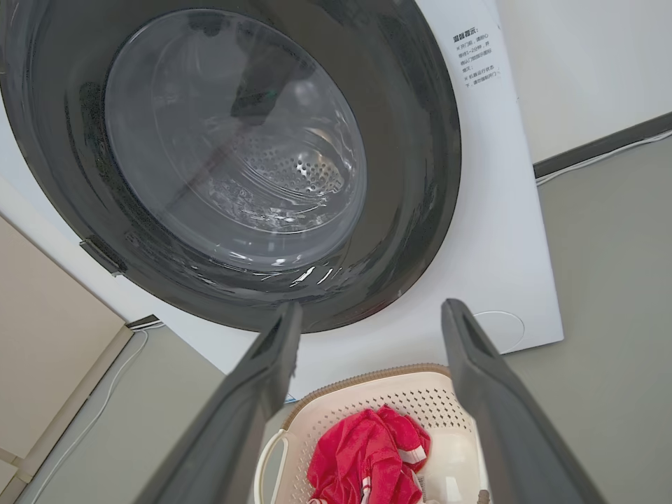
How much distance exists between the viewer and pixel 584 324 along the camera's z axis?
1.878 feet

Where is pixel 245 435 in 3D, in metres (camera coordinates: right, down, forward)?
(-0.018, 0.036, 0.066)

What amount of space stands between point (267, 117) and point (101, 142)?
198mm

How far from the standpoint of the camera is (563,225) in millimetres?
813

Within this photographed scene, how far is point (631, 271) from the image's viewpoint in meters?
0.612

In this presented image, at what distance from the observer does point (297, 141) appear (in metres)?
0.454

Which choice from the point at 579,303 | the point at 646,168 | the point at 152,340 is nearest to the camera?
the point at 579,303

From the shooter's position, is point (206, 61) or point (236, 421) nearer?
point (236, 421)

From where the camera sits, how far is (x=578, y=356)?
53.1 cm

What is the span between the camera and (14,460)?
1124 millimetres

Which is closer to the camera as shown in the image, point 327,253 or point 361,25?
point 361,25

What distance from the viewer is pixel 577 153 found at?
0.987 meters

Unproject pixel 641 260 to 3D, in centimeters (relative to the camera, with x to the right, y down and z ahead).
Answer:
(60.5, 1.5, 61.9)

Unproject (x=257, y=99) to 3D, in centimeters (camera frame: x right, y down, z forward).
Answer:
(-9.1, -17.9, 42.6)

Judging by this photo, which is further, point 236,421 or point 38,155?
point 38,155

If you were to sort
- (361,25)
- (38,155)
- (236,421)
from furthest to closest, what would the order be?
1. (38,155)
2. (361,25)
3. (236,421)

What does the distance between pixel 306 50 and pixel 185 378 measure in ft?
3.599

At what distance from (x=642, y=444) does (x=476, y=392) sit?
534 mm

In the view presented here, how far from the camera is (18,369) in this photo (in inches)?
48.13

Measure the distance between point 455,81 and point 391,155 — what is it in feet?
0.311

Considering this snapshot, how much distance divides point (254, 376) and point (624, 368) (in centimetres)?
63.4

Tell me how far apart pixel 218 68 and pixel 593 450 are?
2.200ft

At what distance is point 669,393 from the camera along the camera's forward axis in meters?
0.417
